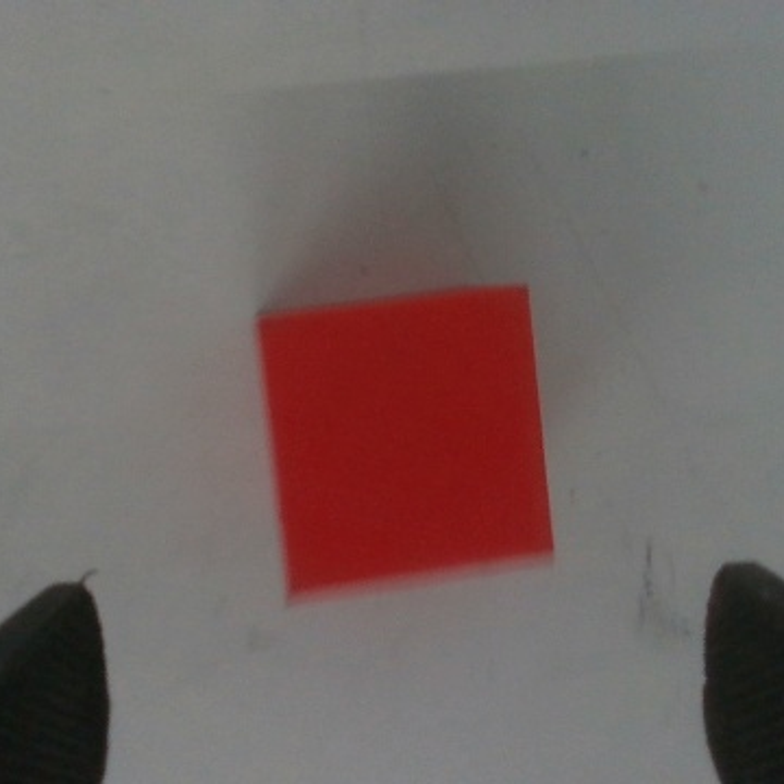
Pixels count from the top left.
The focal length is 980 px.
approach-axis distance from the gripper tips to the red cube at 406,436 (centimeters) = 6.3
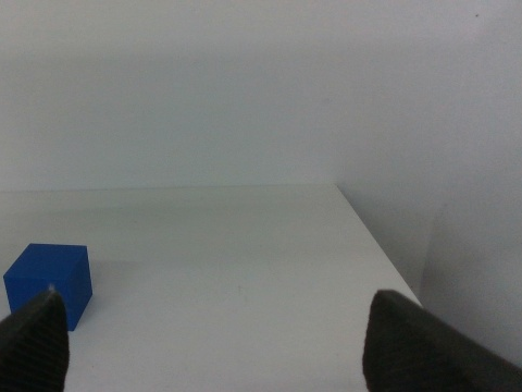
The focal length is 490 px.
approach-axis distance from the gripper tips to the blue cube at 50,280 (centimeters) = 23.2
